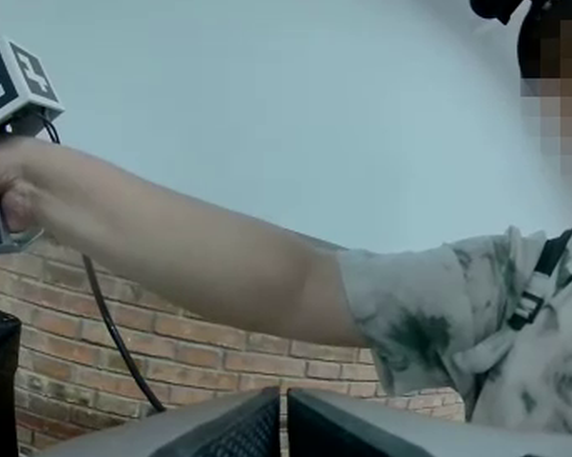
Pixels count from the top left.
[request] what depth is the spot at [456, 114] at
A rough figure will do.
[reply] 92 cm.
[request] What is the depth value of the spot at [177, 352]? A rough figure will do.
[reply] 56 cm.
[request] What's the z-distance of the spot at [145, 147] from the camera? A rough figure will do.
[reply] 47 cm.
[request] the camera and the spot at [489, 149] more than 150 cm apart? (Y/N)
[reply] N.
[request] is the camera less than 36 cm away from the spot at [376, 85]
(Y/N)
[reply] N.
